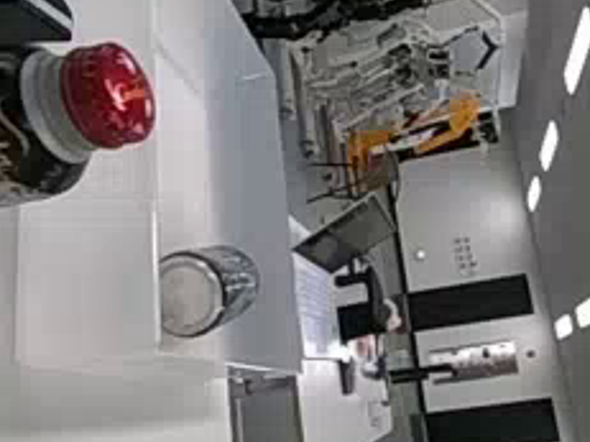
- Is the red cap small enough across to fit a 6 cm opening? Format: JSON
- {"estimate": true}
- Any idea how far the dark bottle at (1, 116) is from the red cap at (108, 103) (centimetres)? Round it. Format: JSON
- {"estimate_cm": 4}
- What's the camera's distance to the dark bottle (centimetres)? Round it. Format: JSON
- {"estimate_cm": 20}
